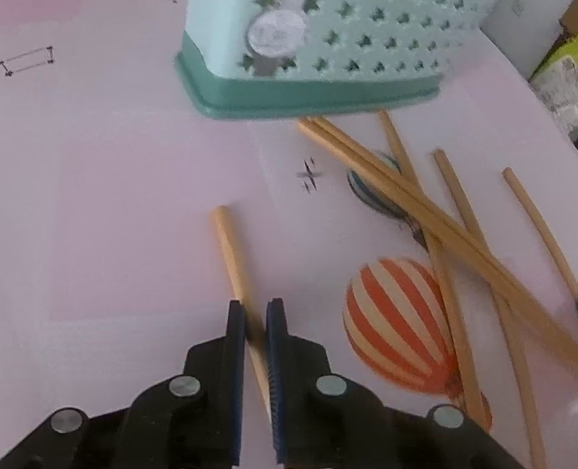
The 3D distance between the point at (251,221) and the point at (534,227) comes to 186 millimeters.
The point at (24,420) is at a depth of 87 millimeters.
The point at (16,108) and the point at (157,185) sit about 89 millimeters from each other.
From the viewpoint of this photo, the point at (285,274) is 144 millimeters away.
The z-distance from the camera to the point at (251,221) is 151 millimeters.
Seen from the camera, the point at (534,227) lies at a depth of 209 millimeters.
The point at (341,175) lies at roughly 179 millimeters from the camera.
